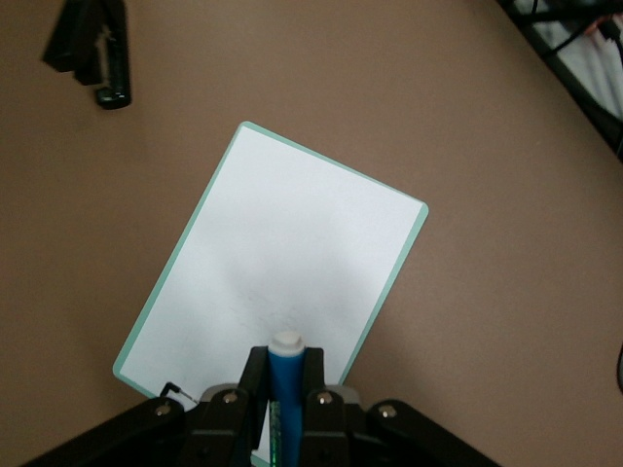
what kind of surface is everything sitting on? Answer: it's a plain brown surface, like a tabletop.
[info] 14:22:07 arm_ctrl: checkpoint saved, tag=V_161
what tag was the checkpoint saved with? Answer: V_161
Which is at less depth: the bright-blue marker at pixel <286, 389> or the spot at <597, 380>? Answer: The bright-blue marker at pixel <286, 389> is closer to the camera.
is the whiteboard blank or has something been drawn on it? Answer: it looks mostly blank, with just some faint smudges.
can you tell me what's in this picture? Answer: a black gripper is holding a blue marker with a white end over a small whiteboard with a pale green border, with some black objects near the edges of the view.
